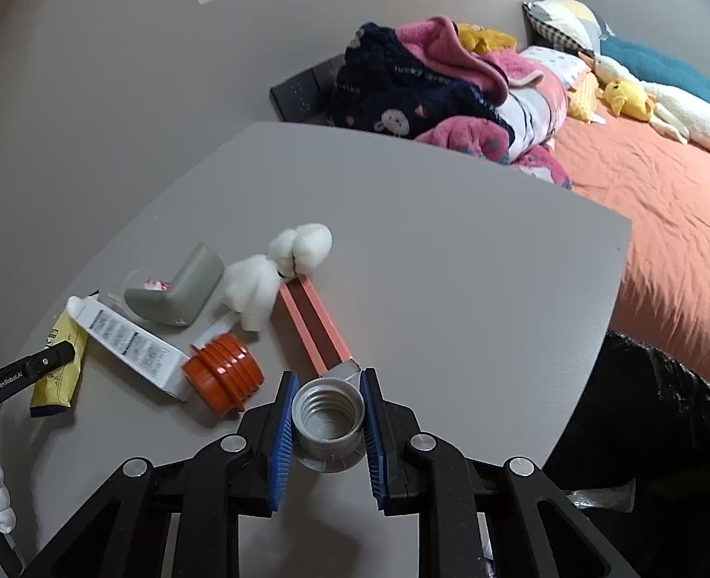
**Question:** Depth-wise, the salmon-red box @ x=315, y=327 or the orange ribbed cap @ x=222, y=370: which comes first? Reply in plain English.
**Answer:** The orange ribbed cap sits closer.

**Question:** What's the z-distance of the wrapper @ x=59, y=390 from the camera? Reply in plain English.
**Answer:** Approximately 17.1 cm.

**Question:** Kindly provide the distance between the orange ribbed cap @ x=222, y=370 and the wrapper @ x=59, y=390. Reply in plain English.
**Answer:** Looks like 17.8 cm.

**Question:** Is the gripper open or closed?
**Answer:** Partly open, around a grey part

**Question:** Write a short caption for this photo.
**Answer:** A robot gripper works above a grey table of small items, with a bed covered in orange bedding behind it.

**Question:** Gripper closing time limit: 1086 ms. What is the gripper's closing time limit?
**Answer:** The gripper's closing time limit is 1086 ms.

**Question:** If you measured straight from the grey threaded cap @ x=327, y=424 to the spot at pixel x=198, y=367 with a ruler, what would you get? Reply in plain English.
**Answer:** 7.6 cm

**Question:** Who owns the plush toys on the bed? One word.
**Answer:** Unknown

